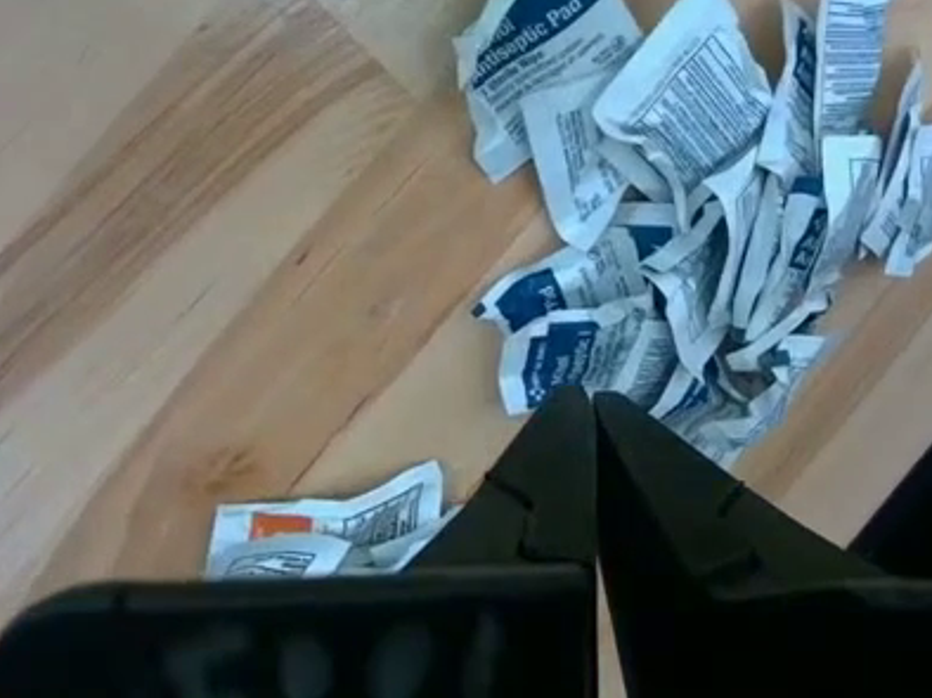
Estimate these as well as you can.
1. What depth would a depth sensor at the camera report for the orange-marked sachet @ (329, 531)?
~20.0 cm.
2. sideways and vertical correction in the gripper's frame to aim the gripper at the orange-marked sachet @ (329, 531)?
Left: 6.2 cm and down: 7.3 cm.
